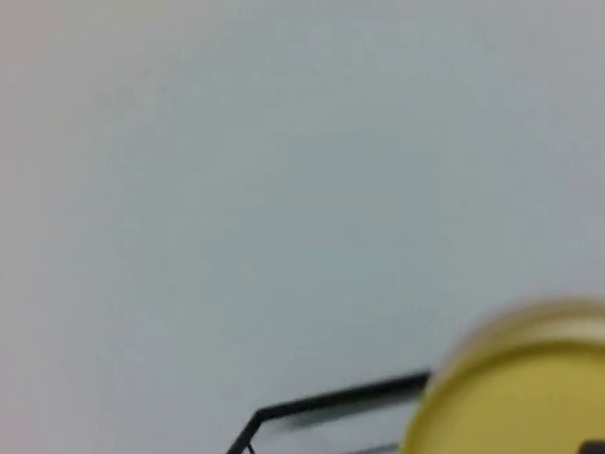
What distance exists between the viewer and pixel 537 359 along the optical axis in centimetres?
44.0

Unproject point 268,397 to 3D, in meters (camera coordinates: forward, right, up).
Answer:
(0.696, -0.029, -0.146)

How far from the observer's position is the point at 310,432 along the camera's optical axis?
2.269 ft

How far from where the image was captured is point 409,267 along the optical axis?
24.30 inches

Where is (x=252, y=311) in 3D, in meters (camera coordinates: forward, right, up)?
(0.668, -0.041, -0.069)

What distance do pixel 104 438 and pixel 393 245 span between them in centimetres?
34.5

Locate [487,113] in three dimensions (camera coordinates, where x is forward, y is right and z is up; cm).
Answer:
(56.1, 12.4, 7.6)

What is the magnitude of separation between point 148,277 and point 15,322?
0.146 m

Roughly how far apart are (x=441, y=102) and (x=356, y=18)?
0.080 metres

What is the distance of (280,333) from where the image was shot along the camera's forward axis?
669mm

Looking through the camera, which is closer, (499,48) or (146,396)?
(499,48)

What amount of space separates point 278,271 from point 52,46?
23.7 cm

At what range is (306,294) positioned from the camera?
25.52 inches

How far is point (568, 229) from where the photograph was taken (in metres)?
0.575

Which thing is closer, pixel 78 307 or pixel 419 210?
pixel 419 210

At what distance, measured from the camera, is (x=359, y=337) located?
651 millimetres

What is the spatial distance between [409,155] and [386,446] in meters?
0.247

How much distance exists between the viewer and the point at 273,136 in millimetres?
606

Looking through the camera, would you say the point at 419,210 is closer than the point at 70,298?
Yes

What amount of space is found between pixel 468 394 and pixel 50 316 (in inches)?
16.24

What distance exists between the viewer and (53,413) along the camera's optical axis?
765 millimetres
